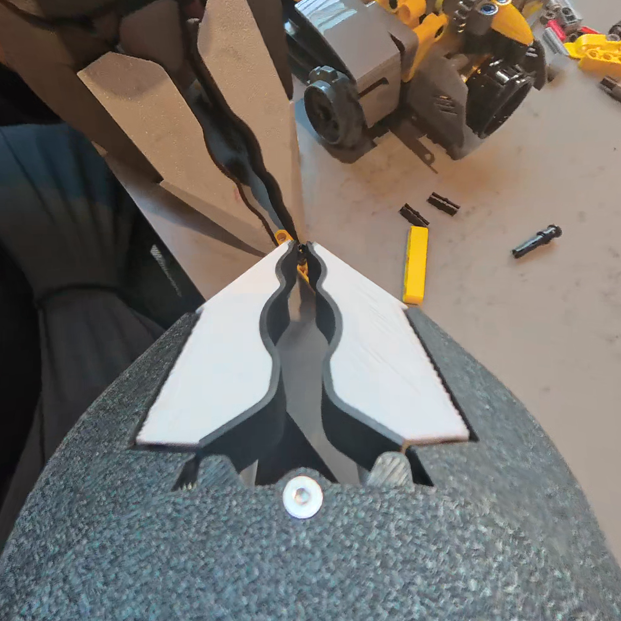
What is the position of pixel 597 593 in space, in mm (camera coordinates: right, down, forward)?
(39, 38, 50)

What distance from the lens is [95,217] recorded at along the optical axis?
32.7cm

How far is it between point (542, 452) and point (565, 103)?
0.22 metres

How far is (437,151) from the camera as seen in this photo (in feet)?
0.60

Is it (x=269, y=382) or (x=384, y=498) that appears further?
(x=269, y=382)

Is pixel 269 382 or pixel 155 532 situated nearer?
pixel 155 532

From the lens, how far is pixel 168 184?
0.13 meters

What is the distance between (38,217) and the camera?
0.974 ft

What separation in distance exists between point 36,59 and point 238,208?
0.08m

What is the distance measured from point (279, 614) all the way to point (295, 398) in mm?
113

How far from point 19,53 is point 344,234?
0.14 meters

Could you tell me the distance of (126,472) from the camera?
0.199 feet

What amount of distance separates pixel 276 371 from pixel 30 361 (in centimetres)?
25.3

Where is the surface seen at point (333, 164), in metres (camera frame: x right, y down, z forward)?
(0.013, -0.082, 0.181)

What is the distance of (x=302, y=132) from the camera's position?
0.19m

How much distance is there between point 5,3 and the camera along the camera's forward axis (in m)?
0.09

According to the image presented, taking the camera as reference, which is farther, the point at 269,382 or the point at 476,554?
the point at 269,382

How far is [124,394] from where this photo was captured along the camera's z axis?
7.3 centimetres

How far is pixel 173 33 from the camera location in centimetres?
11.4

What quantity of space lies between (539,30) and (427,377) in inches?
9.98

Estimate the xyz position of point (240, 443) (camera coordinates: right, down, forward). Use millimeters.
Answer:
(-14, 26, 70)
